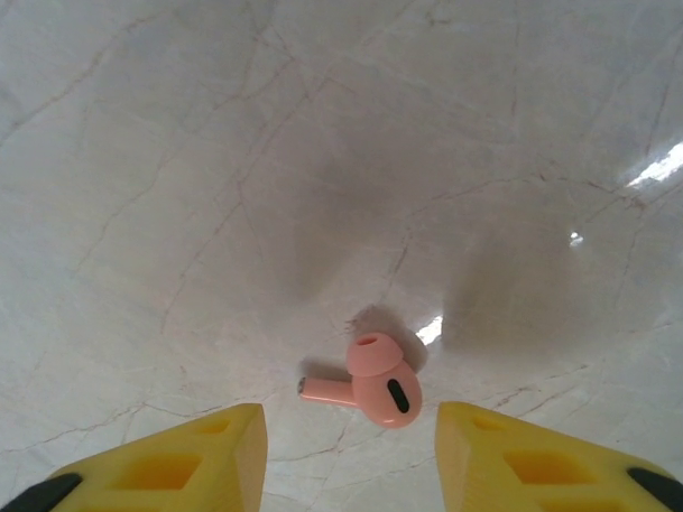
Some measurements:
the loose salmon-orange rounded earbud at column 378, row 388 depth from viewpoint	0.101 metres.
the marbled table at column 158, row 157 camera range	0.100 metres.
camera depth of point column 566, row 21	0.072 metres.
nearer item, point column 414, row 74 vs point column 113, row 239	Point column 414, row 74.
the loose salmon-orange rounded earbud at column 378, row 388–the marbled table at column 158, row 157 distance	0.073 metres.
